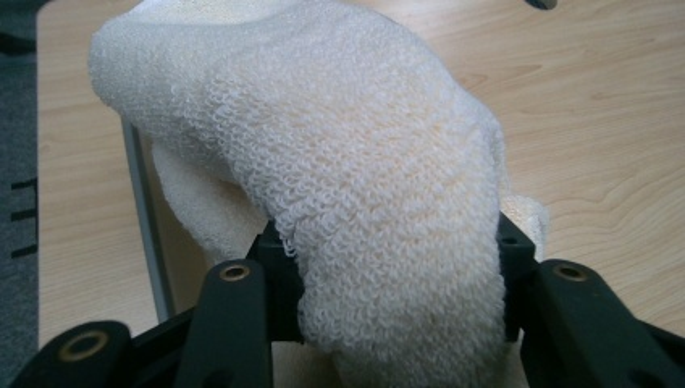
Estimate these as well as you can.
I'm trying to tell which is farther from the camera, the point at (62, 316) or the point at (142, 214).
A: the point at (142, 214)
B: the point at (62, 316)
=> B
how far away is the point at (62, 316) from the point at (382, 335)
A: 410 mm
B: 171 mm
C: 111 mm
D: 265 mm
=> D
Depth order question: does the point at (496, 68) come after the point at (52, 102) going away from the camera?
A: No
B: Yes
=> B
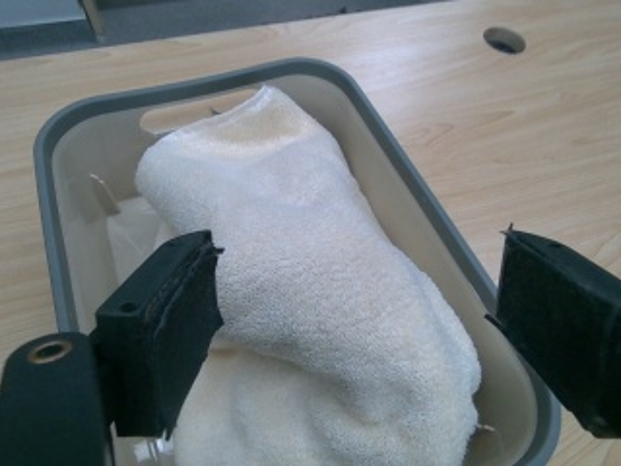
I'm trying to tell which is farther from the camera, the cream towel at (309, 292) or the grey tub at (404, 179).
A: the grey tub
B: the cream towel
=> A
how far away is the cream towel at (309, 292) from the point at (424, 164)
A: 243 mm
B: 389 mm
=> A
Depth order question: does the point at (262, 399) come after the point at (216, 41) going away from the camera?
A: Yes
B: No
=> B
